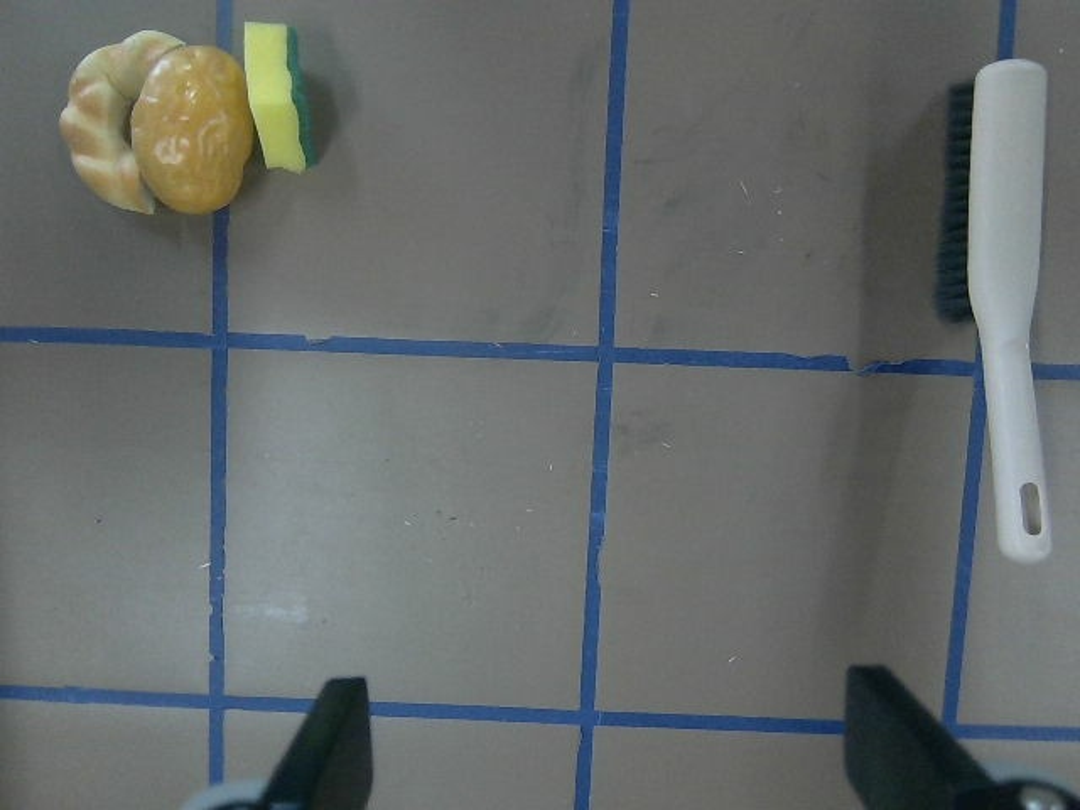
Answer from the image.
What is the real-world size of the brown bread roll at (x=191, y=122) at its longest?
92 mm
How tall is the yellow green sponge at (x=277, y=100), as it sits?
51 mm
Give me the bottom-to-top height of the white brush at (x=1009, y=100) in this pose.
88 mm
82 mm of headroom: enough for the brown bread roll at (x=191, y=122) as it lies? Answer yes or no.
yes
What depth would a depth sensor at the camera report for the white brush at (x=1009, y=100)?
426 mm
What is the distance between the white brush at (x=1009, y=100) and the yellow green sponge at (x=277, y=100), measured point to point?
402 mm
